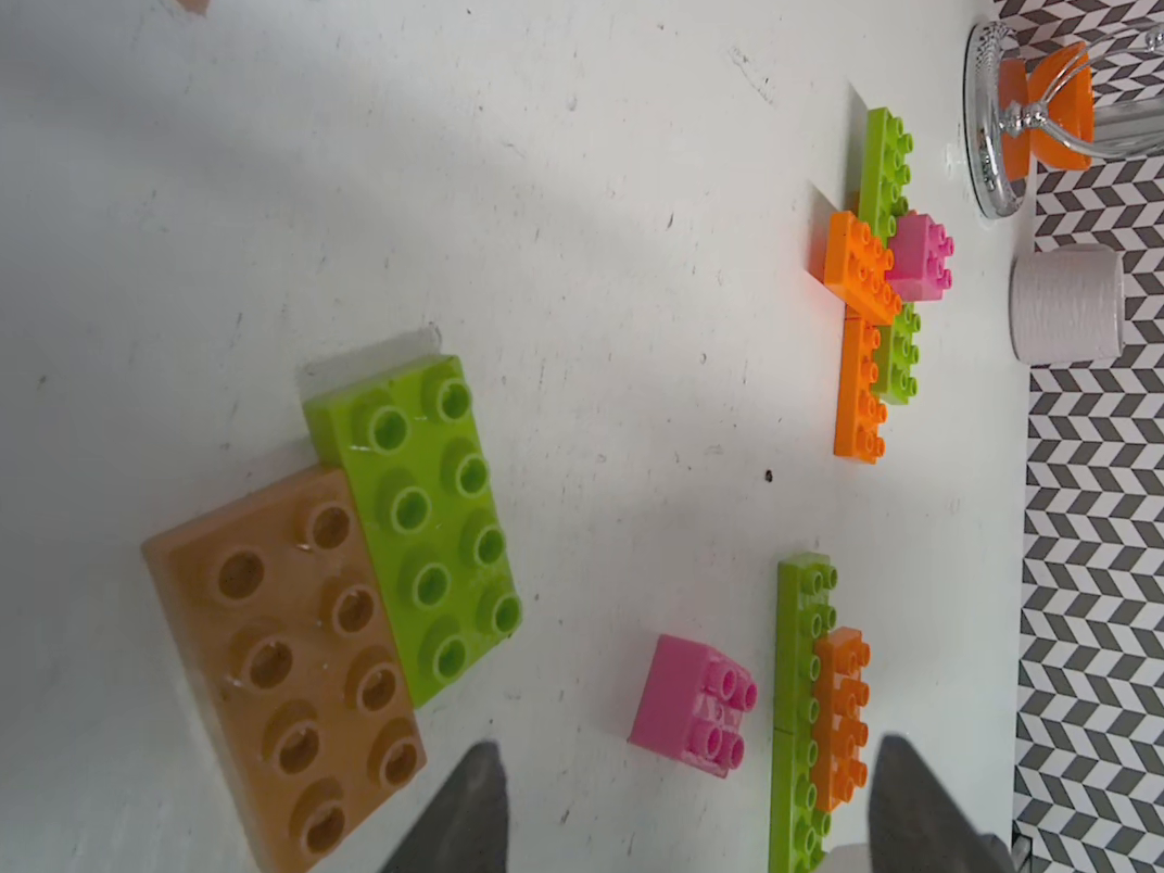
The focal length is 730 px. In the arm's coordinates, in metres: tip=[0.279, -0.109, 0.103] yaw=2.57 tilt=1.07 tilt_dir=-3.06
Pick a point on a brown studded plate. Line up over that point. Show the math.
Brown studded plate: at (288, 657)
Spot straight below the gripper: (324, 646)
Gap right in the picture ~ -0.007 m
Gap up in the picture ~ 0.000 m
Picture right, in the arm's axes = (cos(yaw), sin(yaw)) = (cos(2.57), sin(2.57)) = (-0.841, 0.541)
Picture up, in the arm's axes = (-sin(yaw), cos(yaw)) = (-0.541, -0.841)
Move = gap right * picture right + gap up * picture up = -0.007 * (-0.841, 0.541) + 0.000 * (-0.541, -0.841) = (0.006, -0.004) m
New position = tip + move = (0.279, -0.109) + (0.006, -0.004) = (0.285, -0.113) m
Length of the move = sqrt(0.006**2 + (-0.004)**2) = 0.007 m
Lined up before moving (within 0.02 m)? 0.007 < 0.02, so yes
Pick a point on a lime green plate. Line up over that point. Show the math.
Lime green plate: at (433, 522)
Spot straight below the gripper: (324, 646)
Gap right in the picture ~ 0.024 m
Gap up in the picture ~ 0.018 m
Picture right, in the arm's axes = (cos(yaw), sin(yaw)) = (cos(2.57), sin(2.57)) = (-0.841, 0.541)
Picture up, in the arm's axes = (-sin(yaw), cos(yaw)) = (-0.541, -0.841)
Move = gap right * picture right + gap up * picture up = 0.024 * (-0.841, 0.541) + 0.018 * (-0.541, -0.841) = (-0.030, -0.002) m
New position = tip + move = (0.279, -0.109) + (-0.030, -0.002) = (0.249, -0.111) m
Length of the move = sqrt((-0.030)**2 + (-0.002)**2) = 0.030 m
Lined up before moving (within 0.02 m)? 0.030 >= 0.02, so no
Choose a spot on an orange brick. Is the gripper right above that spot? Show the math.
Orange brick: at (840, 716)
Spot straight below the gripper: (324, 646)
Gap right in the picture ~ 0.225 m
Gap up in the picture ~ -0.079 m
Picture right, in the arm's axes = (cos(yaw), sin(yaw)) = (cos(2.57), sin(2.57)) = (-0.841, 0.541)
Picture up, in the arm's axes = (-sin(yaw), cos(yaw)) = (-0.541, -0.841)
Move = gap right * picture right + gap up * picture up = 0.225 * (-0.841, 0.541) + (-0.079) * (-0.541, -0.841) = (-0.146, 0.188) m
New position = tip + move = (0.279, -0.109) + (-0.146, 0.188) = (0.133, 0.079) m
Length of the move = sqrt((-0.146)**2 + 0.188**2) = 0.238 m
Lined up (within 0.02 m)? 0.238 >= 0.02, so no
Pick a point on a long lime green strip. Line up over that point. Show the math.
Long lime green strip: at (794, 635)
Spot straight below the gripper: (324, 646)
Gap right in the picture ~ 0.206 m
Gap up in the picture ~ -0.046 m
Picture right, in the arm's axes = (cos(yaw), sin(yaw)) = (cos(2.57), sin(2.57)) = (-0.841, 0.541)
Picture up, in the arm's axes = (-sin(yaw), cos(yaw)) = (-0.541, -0.841)
Move = gap right * picture right + gap up * picture up = 0.206 * (-0.841, 0.541) + (-0.046) * (-0.541, -0.841) = (-0.148, 0.150) m
New position = tip + move = (0.279, -0.109) + (-0.148, 0.150) = (0.131, 0.041) m
Length of the move = sqrt((-0.148)**2 + 0.150**2) = 0.211 m
Lined up before moving (within 0.02 m)? 0.211 >= 0.02, so no
